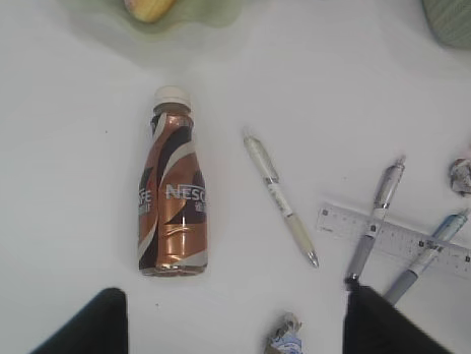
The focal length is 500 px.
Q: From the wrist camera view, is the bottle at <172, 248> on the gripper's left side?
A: Yes.
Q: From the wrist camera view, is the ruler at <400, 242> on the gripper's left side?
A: No.
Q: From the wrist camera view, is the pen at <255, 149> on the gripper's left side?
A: No.
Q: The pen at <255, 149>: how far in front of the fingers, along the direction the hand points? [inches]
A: About 14.0 in, forward only.
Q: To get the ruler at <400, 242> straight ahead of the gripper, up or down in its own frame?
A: In the tool frame, the vertical direction toward the ruler at <400, 242> is down.
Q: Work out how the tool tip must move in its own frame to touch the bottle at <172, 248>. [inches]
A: You'd move 1.9 in to the left, 4.3 in down and 9.7 in forward.
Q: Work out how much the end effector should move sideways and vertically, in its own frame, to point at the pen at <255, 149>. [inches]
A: In the gripper frame, pointing the fingers straight at the pen at <255, 149> calls for a shift of 0.8 in to the right and 2.3 in down.
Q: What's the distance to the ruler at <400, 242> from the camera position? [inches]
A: It's about 19.2 in away.
